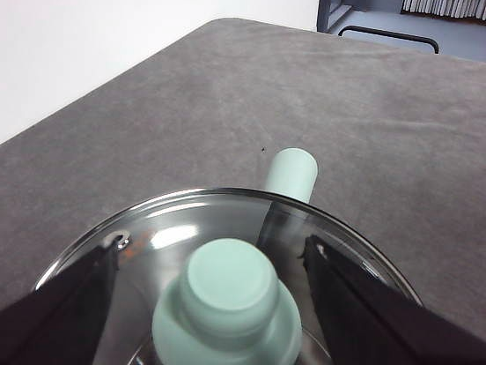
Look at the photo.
my fingertips and the knob near (228, 301), less than 3 centimetres apart? Reply YES or NO.
YES

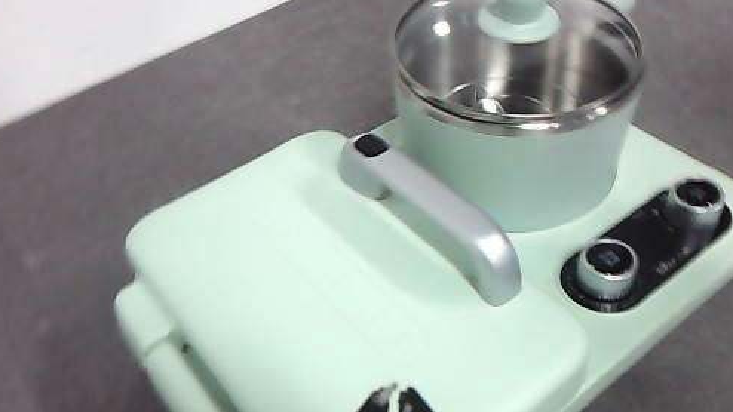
my fingertips and the flat griddle cover near (281, 295), less than 55 centimetres apart? Reply YES or NO.
YES

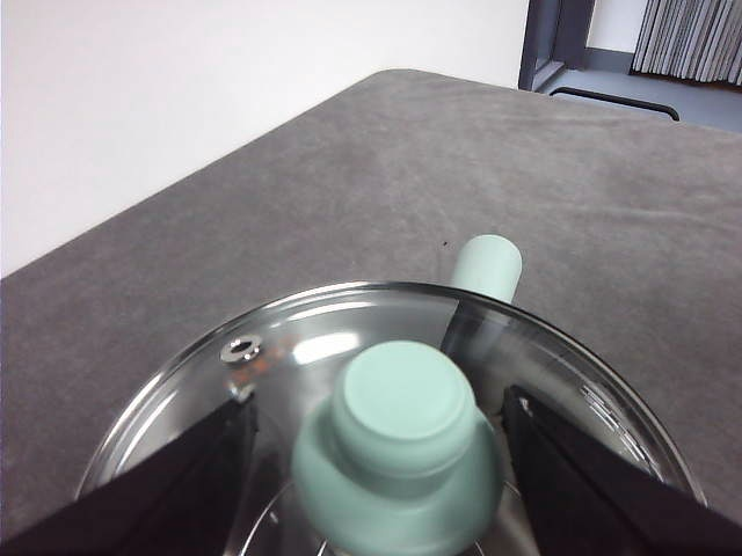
my fingertips and the mint knob near (400, 445), less than 0.95 centimetres apart? Reply YES or NO.
NO

